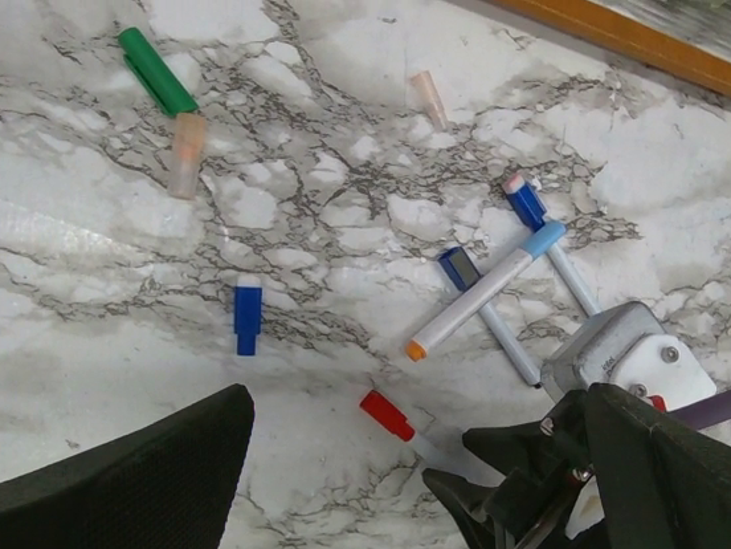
the blue cap at (248, 293) horizontal side vs hand: left
the green cap at (158, 78) z-depth: 26 cm
the red cap at (376, 406) left-right offset from the fingertips: left 3 cm
the blue cap at (248, 293) forward separation from the jaw tips along the gripper's pointing direction: 11 cm
